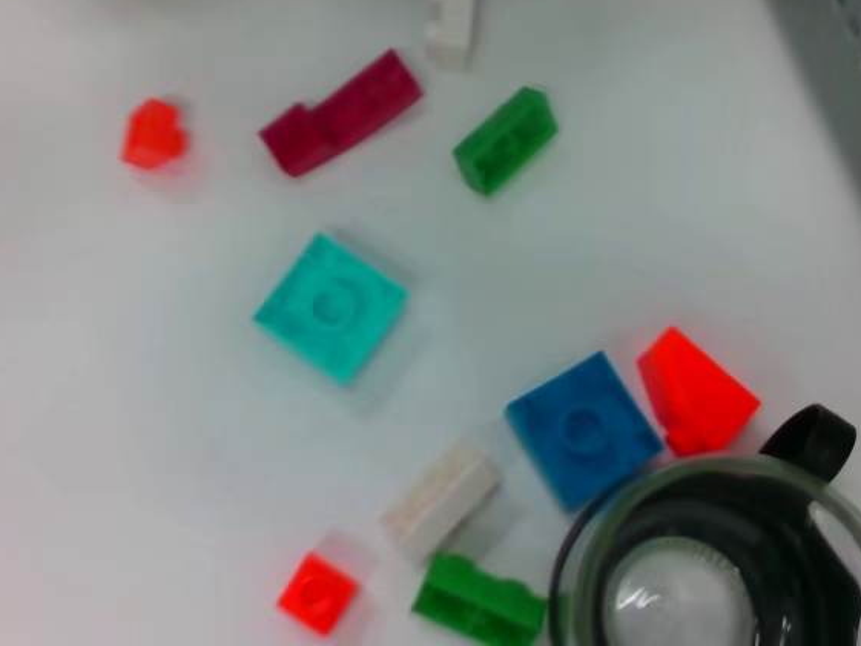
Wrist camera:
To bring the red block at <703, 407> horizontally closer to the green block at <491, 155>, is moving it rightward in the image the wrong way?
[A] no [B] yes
B

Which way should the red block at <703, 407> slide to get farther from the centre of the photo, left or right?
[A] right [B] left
A

